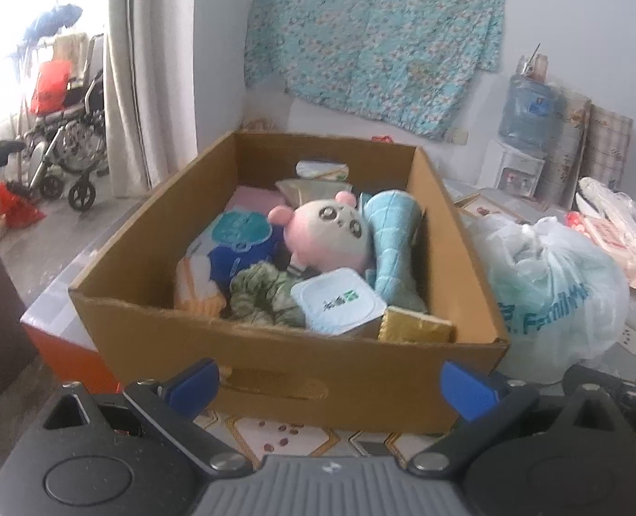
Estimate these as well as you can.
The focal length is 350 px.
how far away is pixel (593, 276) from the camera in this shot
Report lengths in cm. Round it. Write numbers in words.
twenty-eight centimetres
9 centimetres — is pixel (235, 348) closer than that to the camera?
no
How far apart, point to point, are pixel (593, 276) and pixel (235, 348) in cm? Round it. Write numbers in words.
thirty-six centimetres
